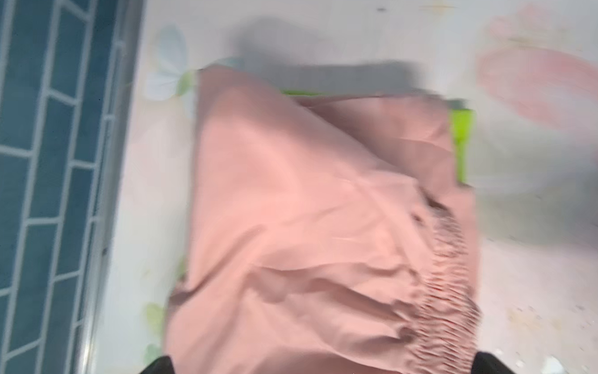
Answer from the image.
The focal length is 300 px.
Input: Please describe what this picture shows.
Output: A pink fabric item with a gathered, elasticated section lies on a pale floral-patterned surface, with something bright green partly visible beneath it and a blue brick-patterned area to the left.
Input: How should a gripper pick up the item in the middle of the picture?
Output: Pinch the fabric gently at a raised fold and lift it slowly so that it does not slip or bunch up.
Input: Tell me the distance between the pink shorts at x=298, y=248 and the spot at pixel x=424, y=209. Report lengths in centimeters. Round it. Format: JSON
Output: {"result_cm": 11}
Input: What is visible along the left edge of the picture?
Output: A blue surface with white brick-pattern lines
